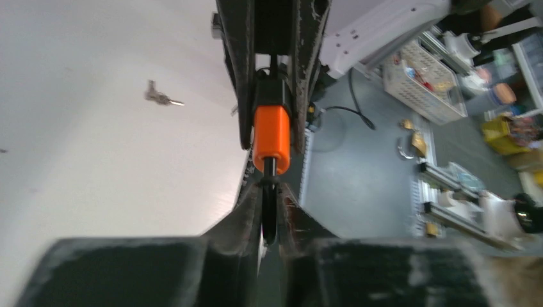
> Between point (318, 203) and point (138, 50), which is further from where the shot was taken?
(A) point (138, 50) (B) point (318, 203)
B
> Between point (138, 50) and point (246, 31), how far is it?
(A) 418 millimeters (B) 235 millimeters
A
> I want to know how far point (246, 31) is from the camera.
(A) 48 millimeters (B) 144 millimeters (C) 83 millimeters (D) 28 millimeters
B
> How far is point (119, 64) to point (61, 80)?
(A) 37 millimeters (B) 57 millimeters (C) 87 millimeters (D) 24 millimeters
C
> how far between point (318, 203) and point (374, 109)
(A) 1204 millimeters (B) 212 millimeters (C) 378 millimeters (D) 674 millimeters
C
